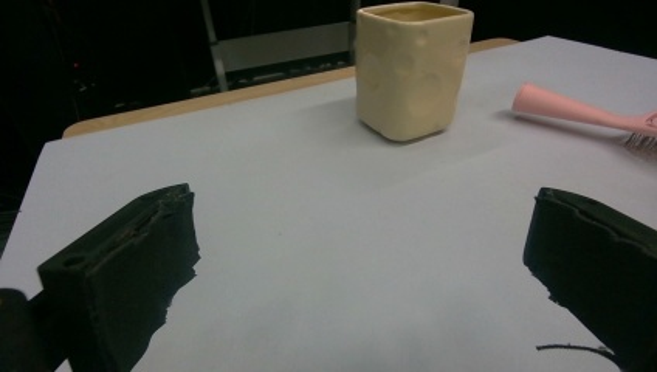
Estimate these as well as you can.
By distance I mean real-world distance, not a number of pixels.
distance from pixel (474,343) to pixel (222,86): 170 cm
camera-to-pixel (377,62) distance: 30 cm
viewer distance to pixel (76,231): 25 cm
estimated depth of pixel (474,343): 17 cm
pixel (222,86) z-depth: 166 cm
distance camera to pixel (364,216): 25 cm
